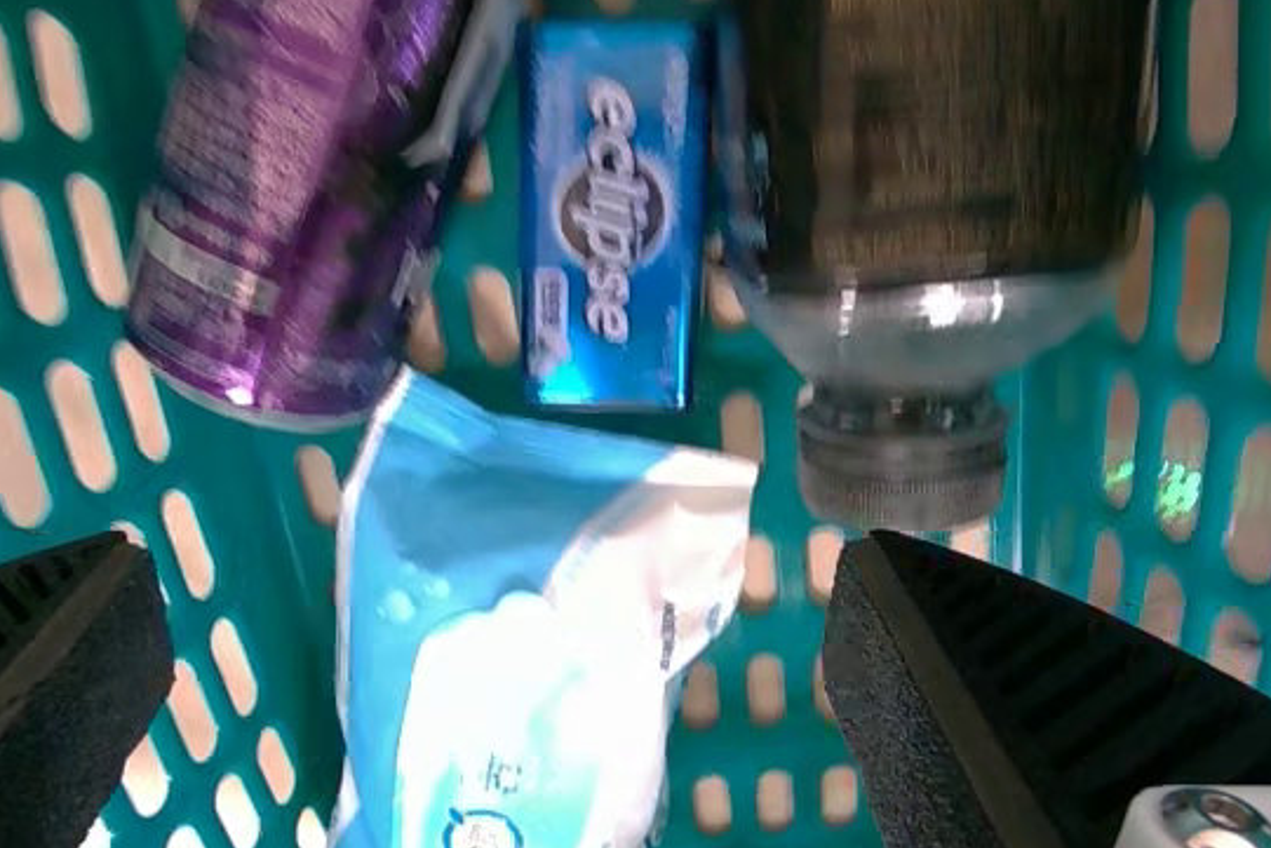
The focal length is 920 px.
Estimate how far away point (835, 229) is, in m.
0.14
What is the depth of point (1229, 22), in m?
0.14
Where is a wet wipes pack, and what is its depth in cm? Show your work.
Pixel: (503, 738)
Edge pixels: (338, 630), (667, 717)
Apparent size = sqrt((667 - 338)^2 + (717 - 630)^2) = 340 px
Physical size: about 7.4 cm
Depth = focal length * physical size / apparent size = 920 * 7.4 / 340 = 20.0 cm
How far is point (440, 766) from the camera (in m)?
0.20
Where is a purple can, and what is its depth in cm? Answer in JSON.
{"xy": [304, 167], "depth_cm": 15.6}
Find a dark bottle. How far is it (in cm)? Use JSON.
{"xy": [905, 452], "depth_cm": 16.6}
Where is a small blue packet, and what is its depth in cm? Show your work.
Pixel: (614, 212)
Edge pixels: (613, 22), (613, 412)
Apparent size = 412 - 22 = 390 px
Physical size: about 7.7 cm
Depth = focal length * physical size / apparent size = 920 * 7.7 / 390 = 18.2 cm
